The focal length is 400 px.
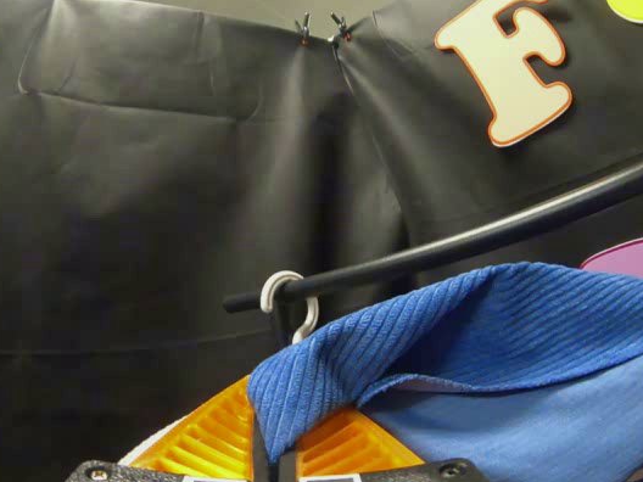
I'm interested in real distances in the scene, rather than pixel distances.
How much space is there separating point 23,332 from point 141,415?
17.0 centimetres

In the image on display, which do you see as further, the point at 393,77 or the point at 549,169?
the point at 393,77

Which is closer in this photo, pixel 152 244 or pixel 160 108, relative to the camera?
pixel 152 244

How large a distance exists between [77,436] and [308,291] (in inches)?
13.36

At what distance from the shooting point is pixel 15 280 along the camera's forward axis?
332mm

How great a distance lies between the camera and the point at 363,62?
836 mm

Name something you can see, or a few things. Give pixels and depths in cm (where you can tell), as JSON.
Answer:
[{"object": "black rail", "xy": [543, 214], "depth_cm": 18.7}, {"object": "blue knit garment", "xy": [507, 330]}]

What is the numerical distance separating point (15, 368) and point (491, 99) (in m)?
0.82

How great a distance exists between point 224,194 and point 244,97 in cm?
22.7

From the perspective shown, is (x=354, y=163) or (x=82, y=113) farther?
(x=354, y=163)

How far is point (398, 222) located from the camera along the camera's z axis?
0.74 metres

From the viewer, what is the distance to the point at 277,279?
0.941 ft

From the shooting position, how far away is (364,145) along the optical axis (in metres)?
0.78

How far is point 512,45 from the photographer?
21.50 inches

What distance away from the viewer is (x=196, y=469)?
80 millimetres

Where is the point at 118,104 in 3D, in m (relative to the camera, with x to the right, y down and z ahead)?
(-0.291, -0.219, 0.473)

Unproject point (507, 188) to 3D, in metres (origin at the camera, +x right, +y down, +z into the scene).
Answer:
(0.309, -0.089, 0.589)

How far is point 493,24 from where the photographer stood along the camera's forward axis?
0.56 m
